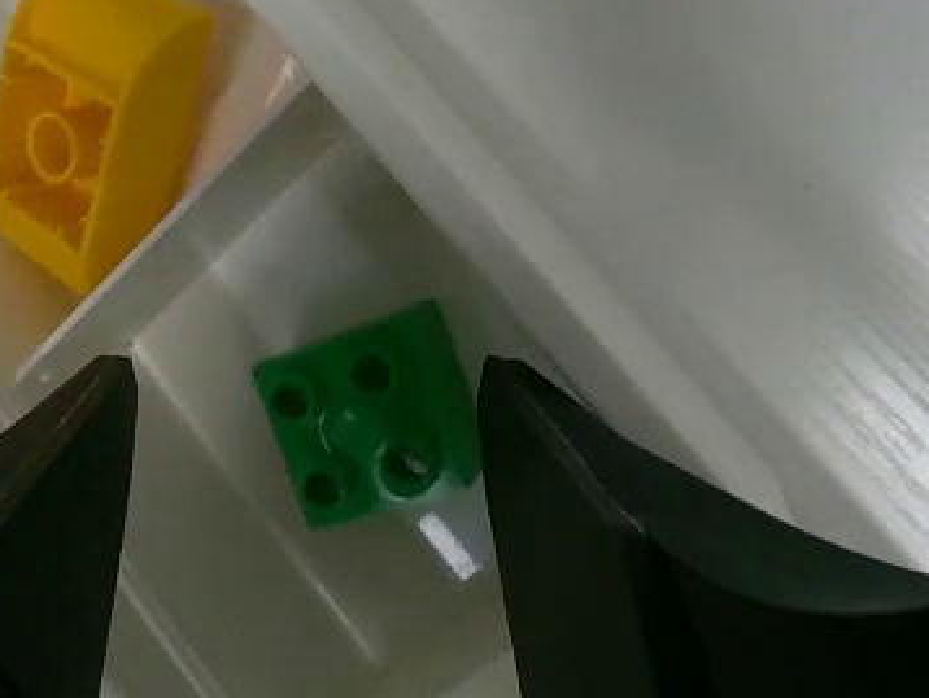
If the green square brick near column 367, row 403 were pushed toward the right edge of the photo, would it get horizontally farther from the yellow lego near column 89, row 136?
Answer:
yes
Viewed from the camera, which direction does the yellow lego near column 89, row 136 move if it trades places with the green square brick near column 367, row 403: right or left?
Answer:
right
